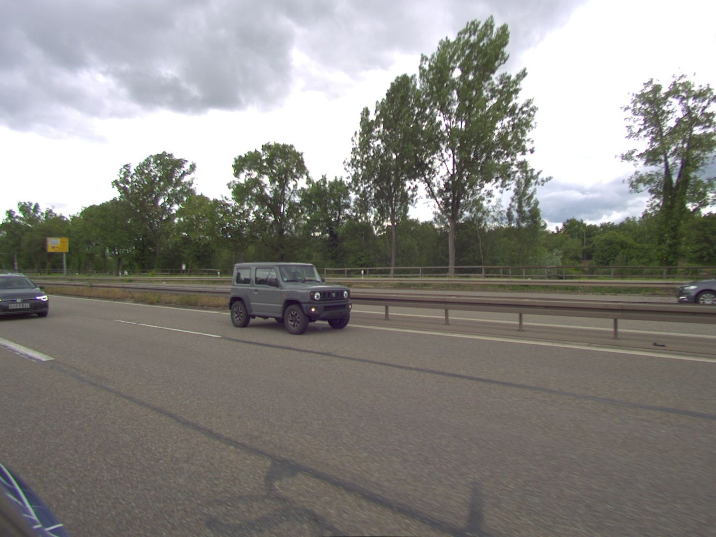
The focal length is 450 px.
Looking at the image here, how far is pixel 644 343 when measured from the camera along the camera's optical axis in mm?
8060

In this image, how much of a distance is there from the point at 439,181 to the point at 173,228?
41.4 metres

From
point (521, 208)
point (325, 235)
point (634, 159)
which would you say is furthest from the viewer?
point (325, 235)

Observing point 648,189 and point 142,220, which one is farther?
point 142,220

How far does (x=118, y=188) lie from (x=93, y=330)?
207ft

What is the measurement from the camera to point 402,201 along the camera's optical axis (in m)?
43.3

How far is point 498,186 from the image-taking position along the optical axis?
39.1 metres

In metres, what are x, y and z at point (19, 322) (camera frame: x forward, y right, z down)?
(12.77, -9.43, 1.47)

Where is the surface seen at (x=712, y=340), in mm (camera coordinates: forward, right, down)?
(8285, 6737, 1322)

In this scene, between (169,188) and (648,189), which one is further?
(169,188)

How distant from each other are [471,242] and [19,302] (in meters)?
35.9

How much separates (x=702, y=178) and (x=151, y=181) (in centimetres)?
6623

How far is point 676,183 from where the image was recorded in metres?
28.8

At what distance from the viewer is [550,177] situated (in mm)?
34509

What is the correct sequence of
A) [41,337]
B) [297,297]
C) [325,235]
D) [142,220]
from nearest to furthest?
[41,337], [297,297], [325,235], [142,220]

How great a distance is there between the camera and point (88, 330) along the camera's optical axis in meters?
10.7

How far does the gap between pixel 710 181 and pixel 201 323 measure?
93.0ft

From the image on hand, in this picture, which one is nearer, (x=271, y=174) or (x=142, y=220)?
(x=271, y=174)

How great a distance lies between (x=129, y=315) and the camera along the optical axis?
48.2 ft

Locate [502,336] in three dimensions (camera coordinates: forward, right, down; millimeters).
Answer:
(9323, 3049, 1383)

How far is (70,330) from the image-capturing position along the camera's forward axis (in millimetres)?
10737

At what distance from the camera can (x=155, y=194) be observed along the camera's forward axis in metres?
67.1

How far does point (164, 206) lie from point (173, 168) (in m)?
5.66
